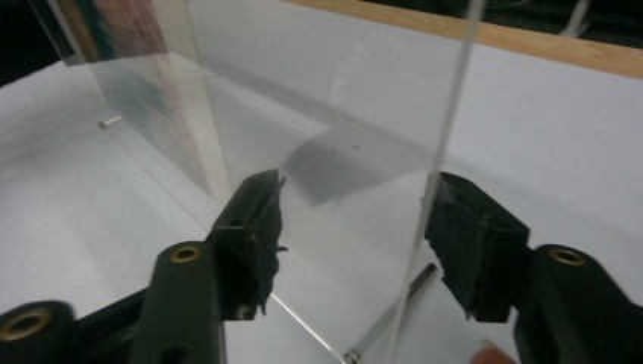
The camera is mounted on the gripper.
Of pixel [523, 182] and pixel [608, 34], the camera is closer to pixel [523, 182].
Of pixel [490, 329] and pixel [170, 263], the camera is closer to pixel [170, 263].
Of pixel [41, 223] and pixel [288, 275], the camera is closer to pixel [288, 275].
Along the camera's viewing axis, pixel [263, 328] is 0.18 m out.
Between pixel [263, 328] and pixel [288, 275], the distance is 0.03 m.
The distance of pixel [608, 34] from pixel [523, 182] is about 1.72 m.
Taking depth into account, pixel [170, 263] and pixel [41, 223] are 0.27 m apart.
